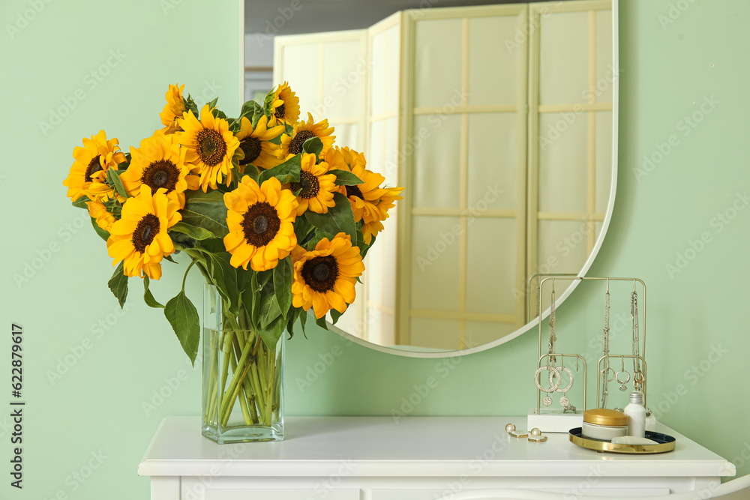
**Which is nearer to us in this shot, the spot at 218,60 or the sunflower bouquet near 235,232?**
The sunflower bouquet near 235,232

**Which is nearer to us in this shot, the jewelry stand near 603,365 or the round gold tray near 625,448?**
The round gold tray

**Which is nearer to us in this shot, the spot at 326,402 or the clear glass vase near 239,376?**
The clear glass vase near 239,376

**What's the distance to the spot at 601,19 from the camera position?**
6.0 ft

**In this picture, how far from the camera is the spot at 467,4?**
6.0 ft

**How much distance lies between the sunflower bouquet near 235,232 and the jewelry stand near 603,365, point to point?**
2.7 ft

